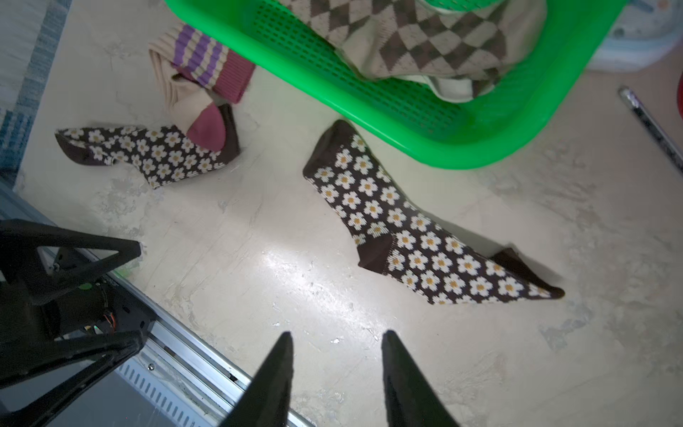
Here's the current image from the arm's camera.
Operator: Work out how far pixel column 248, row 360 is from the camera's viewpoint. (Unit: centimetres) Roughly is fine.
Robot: 33 cm
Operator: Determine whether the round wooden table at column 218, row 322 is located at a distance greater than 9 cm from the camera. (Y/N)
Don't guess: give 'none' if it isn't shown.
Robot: none
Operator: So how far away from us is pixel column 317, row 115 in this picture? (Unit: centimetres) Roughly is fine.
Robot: 30 cm
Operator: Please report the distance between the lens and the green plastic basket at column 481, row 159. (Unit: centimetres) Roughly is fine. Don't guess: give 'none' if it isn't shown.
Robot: 18 cm
